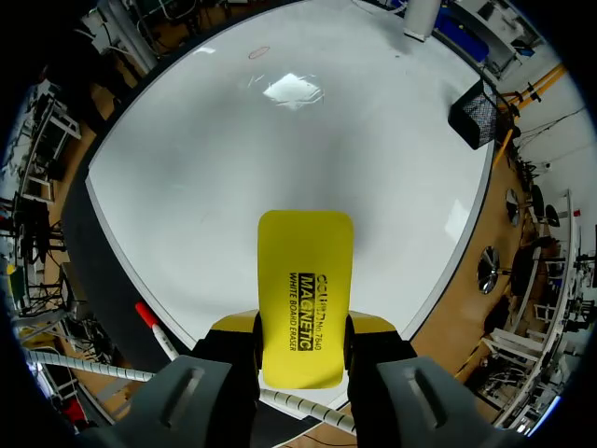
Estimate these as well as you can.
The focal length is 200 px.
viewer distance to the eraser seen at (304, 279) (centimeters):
9
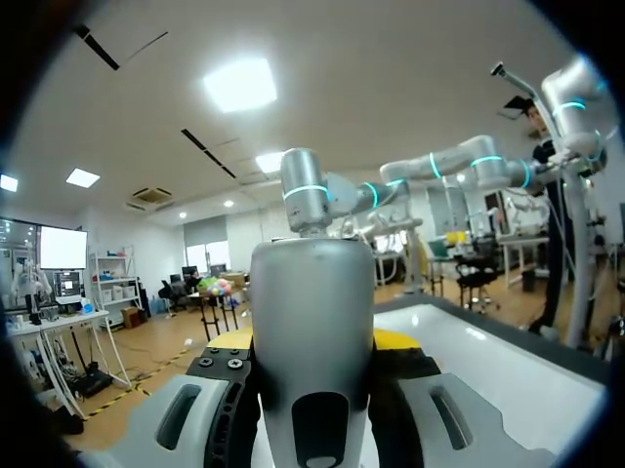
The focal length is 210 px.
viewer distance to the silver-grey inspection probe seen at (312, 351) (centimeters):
7
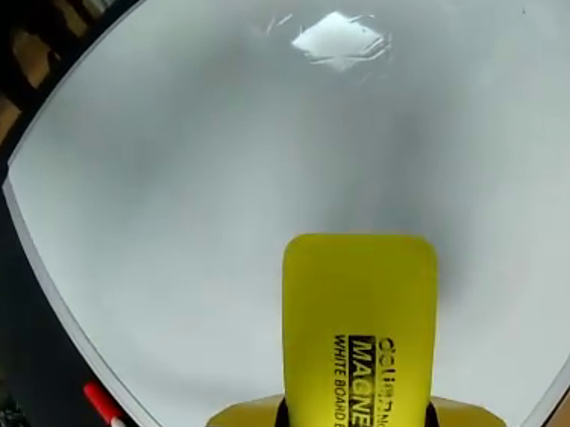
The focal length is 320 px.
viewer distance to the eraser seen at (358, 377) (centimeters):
8
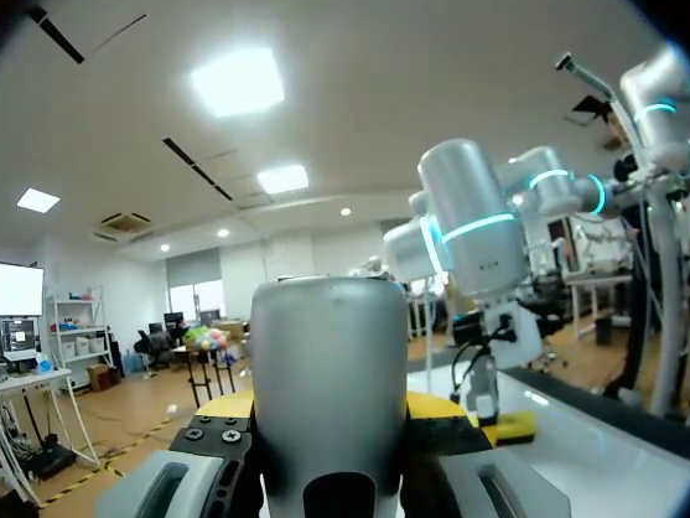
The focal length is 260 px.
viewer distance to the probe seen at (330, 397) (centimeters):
6
